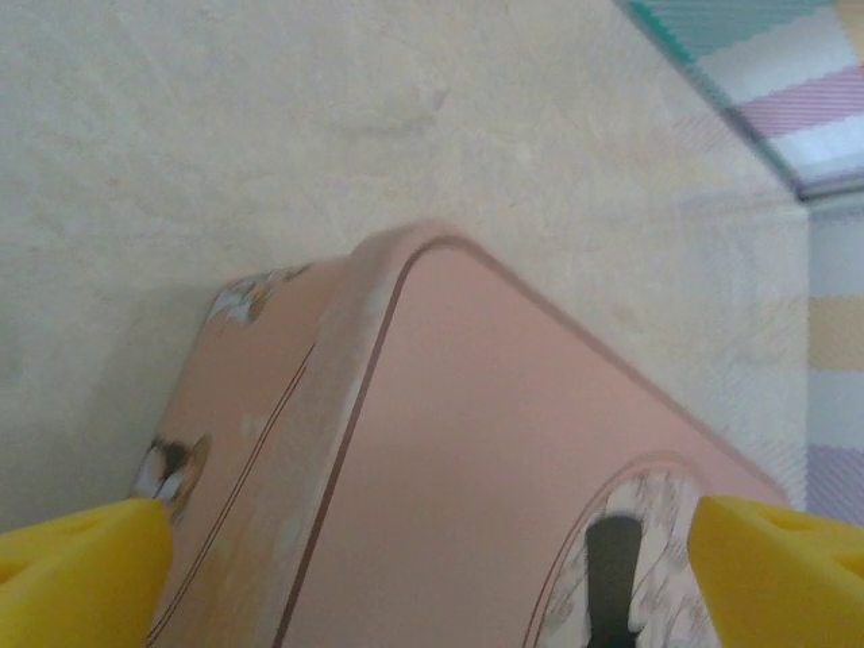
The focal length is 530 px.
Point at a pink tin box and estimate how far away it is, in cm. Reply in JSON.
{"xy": [400, 455], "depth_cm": 8.7}
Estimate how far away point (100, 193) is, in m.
0.134
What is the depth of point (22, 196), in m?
0.123
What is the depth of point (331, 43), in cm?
18.1
